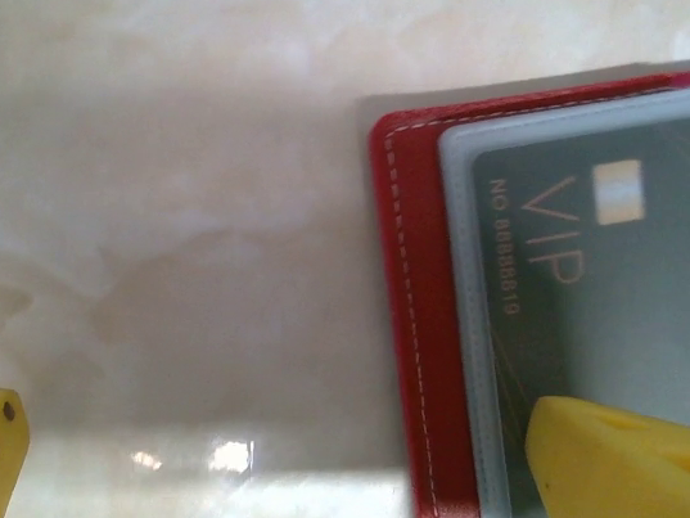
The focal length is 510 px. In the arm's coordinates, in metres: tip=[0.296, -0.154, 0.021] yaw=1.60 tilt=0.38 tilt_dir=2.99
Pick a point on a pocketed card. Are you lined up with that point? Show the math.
Pocketed card: at (571, 198)
Spot straight below the gripper: (273, 398)
Offset right in the picture ≈ 0.053 m
Offset up in the picture ≈ 0.040 m
Picture right, in the arm's axes = (cos(yaw), sin(yaw)) = (cos(1.60), sin(1.60)) = (-0.029, 1.000)
Picture up, in the arm's axes = (-sin(yaw), cos(yaw)) = (-1.000, -0.029)
Move = offset right × picture right + offset up × picture up = 0.053 × (-0.029, 1.000) + 0.040 × (-1.000, -0.029) = (-0.042, 0.052) m
New position = tip + move = (0.296, -0.154) + (-0.042, 0.052) = (0.254, -0.102) m
Distance to move = √((-0.042)² + 0.052²) = 0.067 m
Lined up (within 0.02 m)? 0.067 ≥ 0.02, so no
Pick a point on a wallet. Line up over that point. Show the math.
Wallet: at (454, 400)
Spot straight below the gripper: (273, 398)
Offset right in the picture ≈ 0.034 m
Offset up in the picture ≈ 0.002 m
Picture right, in the arm's axes = (cos(yaw), sin(yaw)) = (cos(1.60), sin(1.60)) = (-0.029, 1.000)
Picture up, in the arm's axes = (-sin(yaw), cos(yaw)) = (-1.000, -0.029)
Move = offset right × picture right + offset up × picture up = 0.034 × (-0.029, 1.000) + 0.002 × (-1.000, -0.029) = (-0.003, 0.034) m
New position = tip + move = (0.296, -0.154) + (-0.003, 0.034) = (0.293, -0.120) m
Distance to move = √((-0.003)² + 0.034²) = 0.034 m
Already lined up (within 0.02 m)? 0.034 ≥ 0.02, so no
